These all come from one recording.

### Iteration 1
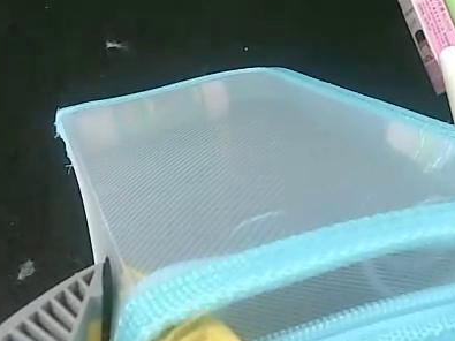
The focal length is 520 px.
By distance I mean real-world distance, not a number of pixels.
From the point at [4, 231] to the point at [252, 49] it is 6.9 inches.
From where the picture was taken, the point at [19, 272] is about 11.0 inches away.

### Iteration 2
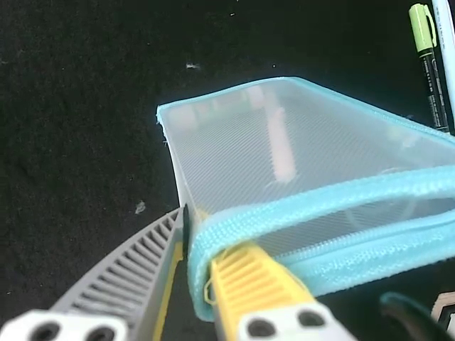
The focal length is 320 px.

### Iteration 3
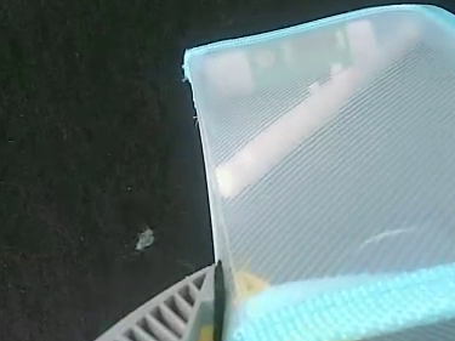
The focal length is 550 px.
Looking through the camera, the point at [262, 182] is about 8.6 inches away.

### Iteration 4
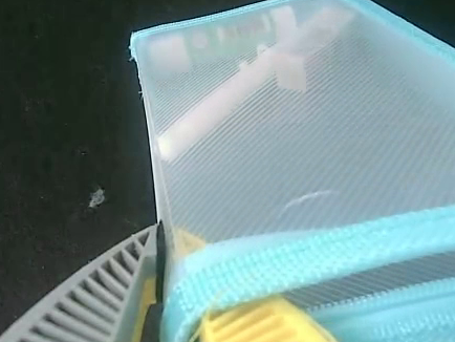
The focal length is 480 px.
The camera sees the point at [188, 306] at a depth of 3.8 inches.
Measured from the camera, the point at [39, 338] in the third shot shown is 11.8 inches away.
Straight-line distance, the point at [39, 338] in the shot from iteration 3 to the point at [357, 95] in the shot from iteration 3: 8.1 inches.
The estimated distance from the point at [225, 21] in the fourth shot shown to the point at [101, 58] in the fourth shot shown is 3.1 inches.
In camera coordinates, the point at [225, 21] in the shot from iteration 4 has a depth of 10.1 inches.
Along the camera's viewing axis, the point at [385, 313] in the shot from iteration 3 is 3.9 inches out.
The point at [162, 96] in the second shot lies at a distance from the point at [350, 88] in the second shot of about 6.7 inches.
